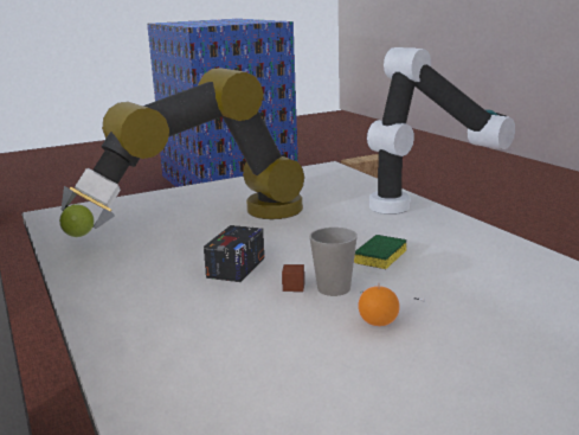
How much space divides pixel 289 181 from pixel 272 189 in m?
0.049

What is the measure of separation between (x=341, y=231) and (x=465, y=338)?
30.3 cm

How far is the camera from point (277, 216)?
1565 millimetres

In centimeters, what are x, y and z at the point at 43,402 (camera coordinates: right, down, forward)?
(-72.5, 54.4, 192.4)

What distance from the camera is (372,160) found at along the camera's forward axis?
2753 mm

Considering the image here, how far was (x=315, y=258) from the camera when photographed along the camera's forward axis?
1.158 m

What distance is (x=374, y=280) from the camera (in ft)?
4.025

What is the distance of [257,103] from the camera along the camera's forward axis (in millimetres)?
1458

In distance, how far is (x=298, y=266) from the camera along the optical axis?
3.956ft

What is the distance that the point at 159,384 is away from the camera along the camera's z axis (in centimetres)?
92.6

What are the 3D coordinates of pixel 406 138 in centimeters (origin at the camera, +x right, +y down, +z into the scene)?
(27.8, -18.8, 153.5)

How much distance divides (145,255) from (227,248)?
0.251 metres

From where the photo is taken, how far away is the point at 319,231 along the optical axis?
1194 mm

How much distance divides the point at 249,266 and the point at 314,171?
0.759m

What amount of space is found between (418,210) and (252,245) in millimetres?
509

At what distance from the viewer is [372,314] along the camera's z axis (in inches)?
40.63

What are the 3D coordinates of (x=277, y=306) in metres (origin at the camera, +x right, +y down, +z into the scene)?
(-0.021, 0.156, 1.141)
